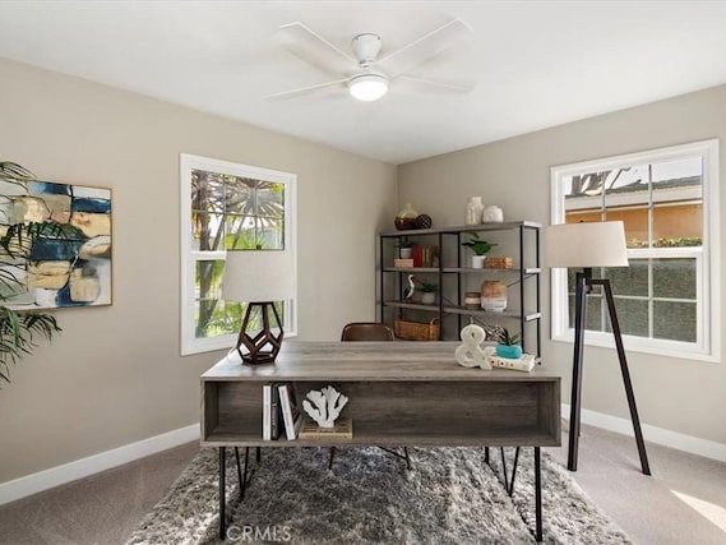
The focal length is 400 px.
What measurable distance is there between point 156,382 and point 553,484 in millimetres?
2650

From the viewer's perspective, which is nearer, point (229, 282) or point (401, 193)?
point (229, 282)

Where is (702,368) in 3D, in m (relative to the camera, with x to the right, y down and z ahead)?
(2.32, 0.65, 2.78)

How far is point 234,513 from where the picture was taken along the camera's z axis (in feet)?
6.61

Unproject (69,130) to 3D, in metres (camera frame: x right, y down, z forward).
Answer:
(-1.80, -0.87, 2.39)

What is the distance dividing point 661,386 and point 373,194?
3040 millimetres

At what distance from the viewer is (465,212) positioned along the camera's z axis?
405 cm

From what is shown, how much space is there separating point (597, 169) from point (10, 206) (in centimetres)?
402

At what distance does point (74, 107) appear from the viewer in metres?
2.41

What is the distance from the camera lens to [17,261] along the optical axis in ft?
7.14

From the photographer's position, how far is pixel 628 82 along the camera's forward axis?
2617mm

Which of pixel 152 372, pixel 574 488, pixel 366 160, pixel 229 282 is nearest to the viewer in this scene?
pixel 229 282

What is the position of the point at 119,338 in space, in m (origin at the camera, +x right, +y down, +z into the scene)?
(-1.62, 0.44, 2.60)

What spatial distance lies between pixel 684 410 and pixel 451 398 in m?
2.01

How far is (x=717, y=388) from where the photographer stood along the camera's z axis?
2.72 m

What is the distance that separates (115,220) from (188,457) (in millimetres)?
1672

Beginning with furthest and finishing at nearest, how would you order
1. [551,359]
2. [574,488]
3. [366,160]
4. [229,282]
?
[366,160], [551,359], [574,488], [229,282]

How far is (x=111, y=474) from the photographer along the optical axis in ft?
8.10

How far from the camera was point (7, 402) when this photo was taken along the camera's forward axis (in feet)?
7.10

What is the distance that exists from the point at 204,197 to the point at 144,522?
2191mm

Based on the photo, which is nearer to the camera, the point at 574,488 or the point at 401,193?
the point at 574,488

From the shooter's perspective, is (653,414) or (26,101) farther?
(653,414)

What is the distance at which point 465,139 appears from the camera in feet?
12.3
